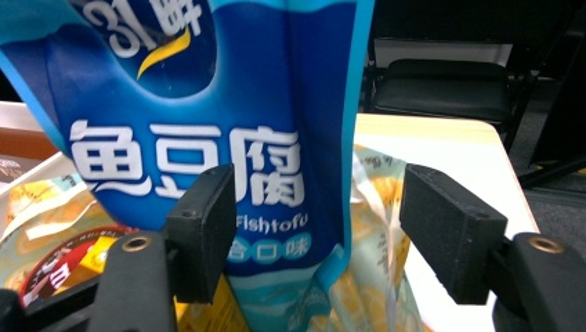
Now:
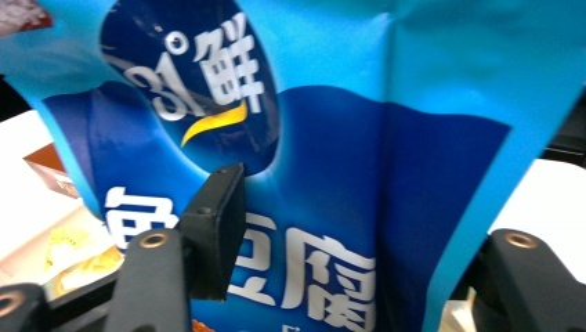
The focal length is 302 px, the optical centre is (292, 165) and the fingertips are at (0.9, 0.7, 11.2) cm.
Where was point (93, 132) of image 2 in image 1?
[53, 74]
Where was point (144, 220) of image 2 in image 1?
[107, 149]
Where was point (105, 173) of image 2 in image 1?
[68, 110]
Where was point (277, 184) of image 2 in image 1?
[219, 94]
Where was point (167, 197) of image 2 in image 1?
[127, 125]
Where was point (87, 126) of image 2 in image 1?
[46, 68]
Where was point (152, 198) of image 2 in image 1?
[113, 128]
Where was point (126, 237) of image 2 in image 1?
[91, 167]
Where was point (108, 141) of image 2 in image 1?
[68, 81]
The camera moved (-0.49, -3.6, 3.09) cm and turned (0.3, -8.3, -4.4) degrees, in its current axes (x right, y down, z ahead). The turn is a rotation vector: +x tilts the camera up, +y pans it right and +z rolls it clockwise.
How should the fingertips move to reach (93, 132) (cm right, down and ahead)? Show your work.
Match in image 1: (53, 74)
Lens distortion: small
Corrected for the turn = (53, 74) rotated by (-0.3, 8.3, 4.4) degrees = (124, 69)
Parallax in y = 69 - 132 = -63 px
Pixels from centre = 69 - 165 = -96 px
Depth = (focal length · move down - pixels from centre · move ahead) / parallax = (302 · (-3.6) - (-96) · 3.09) / (-63) = (-1087.2 - (-296.64)) / (-63) = -790.56 / (-63) = 12.5 cm
Right of the camera = (x - centre x) · depth / focal length = (93 - 292) · 12.5 / 302 = -8.2 cm
Down from the camera = (y - centre y) · depth / focal length = (132 - 165) · 12.5 / 302 = -1.4 cm
Offset = (right, down, depth) - fingertips = (-8.2, -1.4, 12.5) - (0.9, 0.7, 11.2) = (-9.1, -2.1, 1.3) cm
Between the fingers? no
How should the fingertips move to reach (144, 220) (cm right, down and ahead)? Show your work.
Match in image 1: (107, 149)
Lens distortion: small
Corrected for the turn = (107, 149) rotated by (-0.3, 8.3, 4.4) degrees = (164, 140)
Parallax in y = 140 - 220 = -80 px
Pixels from centre = 140 - 165 = -25 px
Depth = (focal length · move down - pixels from centre · move ahead) / parallax = (302 · (-3.6) - (-25) · 3.09) / (-80) = (-1087.2 - (-77.25)) / (-80) = -1009.95 / (-80) = 12.6 cm
Right of the camera = (x - centre x) · depth / focal length = (144 - 292) · 12.6 / 302 = -6.2 cm
Down from the camera = (y - centre y) · depth / focal length = (220 - 165) · 12.6 / 302 = 2.3 cm
Offset = (right, down, depth) - fingertips = (-6.2, 2.3, 12.6) - (0.9, 0.7, 11.2) = (-7.1, 1.6, 1.4) cm
Between the fingers? no
